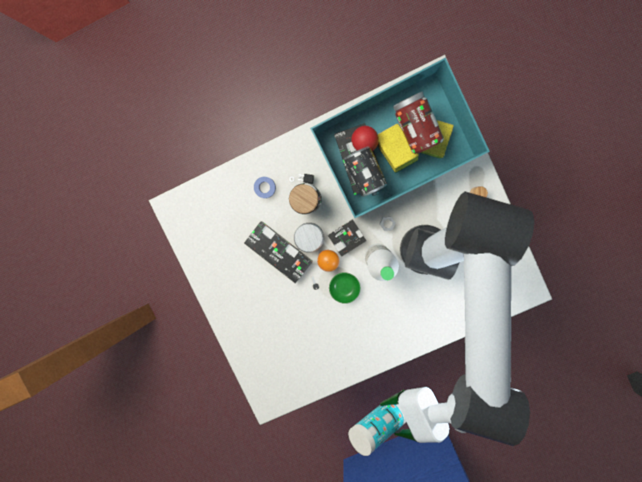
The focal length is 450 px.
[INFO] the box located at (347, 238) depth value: 4 feet.
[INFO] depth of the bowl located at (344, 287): 4 feet.
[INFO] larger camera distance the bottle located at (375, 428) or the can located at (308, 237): The can.
